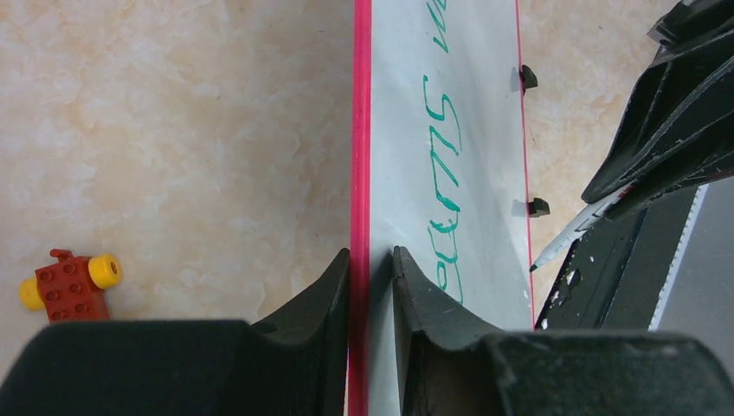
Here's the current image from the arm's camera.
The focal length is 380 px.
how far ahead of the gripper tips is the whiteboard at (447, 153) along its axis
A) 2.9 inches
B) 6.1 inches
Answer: A
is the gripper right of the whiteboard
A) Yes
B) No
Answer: B
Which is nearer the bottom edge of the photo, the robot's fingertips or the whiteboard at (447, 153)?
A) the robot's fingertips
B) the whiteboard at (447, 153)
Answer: A
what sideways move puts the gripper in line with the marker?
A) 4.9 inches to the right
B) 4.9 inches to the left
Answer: A
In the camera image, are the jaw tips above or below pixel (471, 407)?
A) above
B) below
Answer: A
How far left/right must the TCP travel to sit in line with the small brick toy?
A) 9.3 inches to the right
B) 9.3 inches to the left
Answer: B
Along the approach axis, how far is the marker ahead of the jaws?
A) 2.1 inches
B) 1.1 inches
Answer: A
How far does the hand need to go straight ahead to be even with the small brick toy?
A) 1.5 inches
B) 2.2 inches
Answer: B
